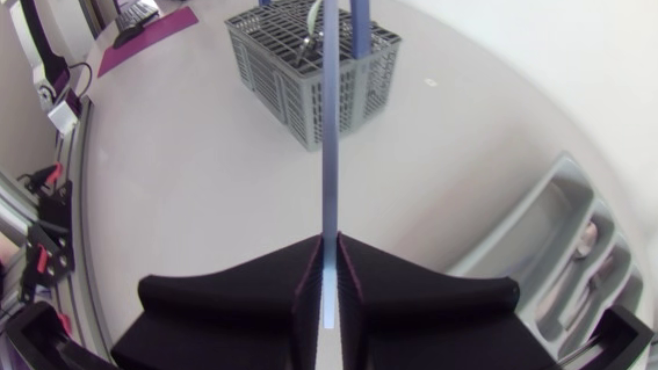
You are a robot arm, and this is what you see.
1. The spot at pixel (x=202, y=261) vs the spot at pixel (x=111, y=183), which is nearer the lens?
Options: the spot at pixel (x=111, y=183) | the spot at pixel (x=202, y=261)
the spot at pixel (x=202, y=261)
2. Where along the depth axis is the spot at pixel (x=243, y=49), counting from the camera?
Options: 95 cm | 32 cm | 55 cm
32 cm
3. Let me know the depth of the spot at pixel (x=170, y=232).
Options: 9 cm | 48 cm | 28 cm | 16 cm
28 cm
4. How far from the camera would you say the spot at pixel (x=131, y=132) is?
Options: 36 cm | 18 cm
36 cm
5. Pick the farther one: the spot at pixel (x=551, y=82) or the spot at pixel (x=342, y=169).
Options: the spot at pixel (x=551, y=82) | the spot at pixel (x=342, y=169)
the spot at pixel (x=551, y=82)
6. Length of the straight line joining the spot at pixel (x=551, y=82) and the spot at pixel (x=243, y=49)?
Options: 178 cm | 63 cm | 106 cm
63 cm
